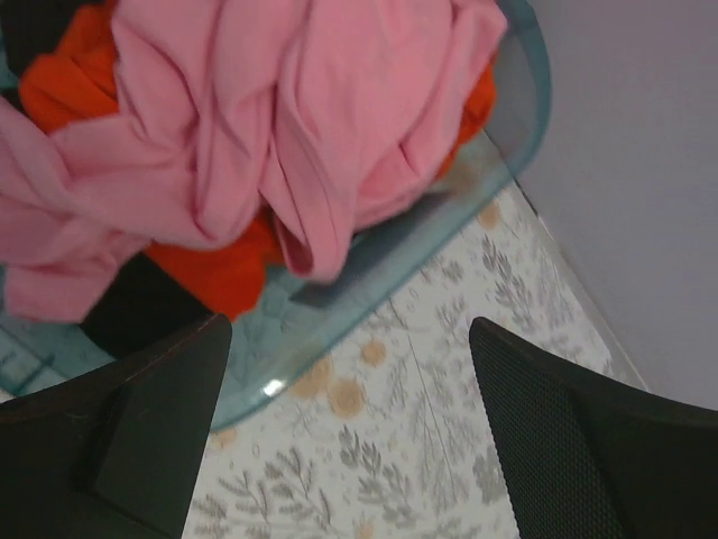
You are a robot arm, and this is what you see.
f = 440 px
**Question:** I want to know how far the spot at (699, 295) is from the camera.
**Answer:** about 386 millimeters

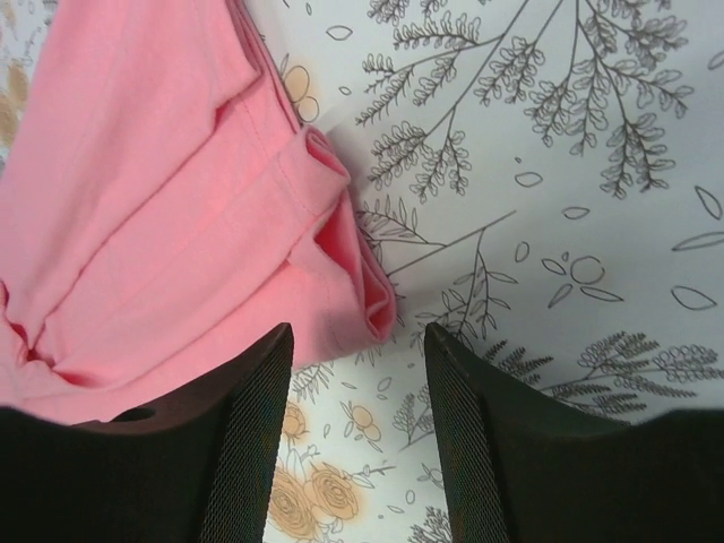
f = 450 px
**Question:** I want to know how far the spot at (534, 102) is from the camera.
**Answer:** about 115 millimeters

